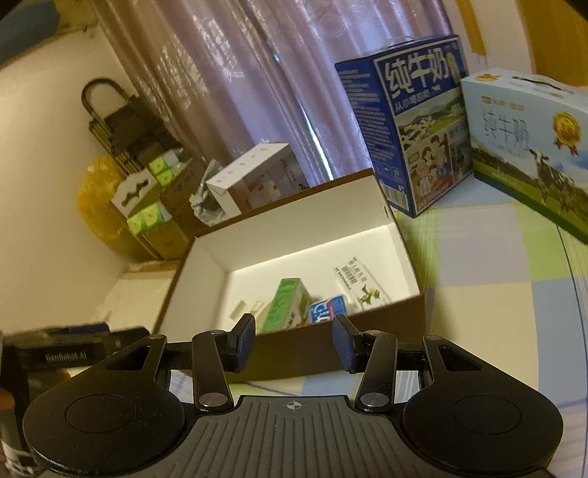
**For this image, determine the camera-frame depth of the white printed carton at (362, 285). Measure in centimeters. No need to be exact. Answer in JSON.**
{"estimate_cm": 36}

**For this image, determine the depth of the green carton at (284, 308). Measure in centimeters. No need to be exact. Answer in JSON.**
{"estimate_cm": 35}

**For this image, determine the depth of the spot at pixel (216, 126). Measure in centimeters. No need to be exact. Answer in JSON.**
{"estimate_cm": 154}

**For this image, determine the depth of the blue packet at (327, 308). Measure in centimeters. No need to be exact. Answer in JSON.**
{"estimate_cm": 35}

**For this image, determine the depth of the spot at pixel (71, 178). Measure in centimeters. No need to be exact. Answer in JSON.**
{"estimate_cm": 120}

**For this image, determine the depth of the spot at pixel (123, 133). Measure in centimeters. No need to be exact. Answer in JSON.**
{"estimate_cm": 142}

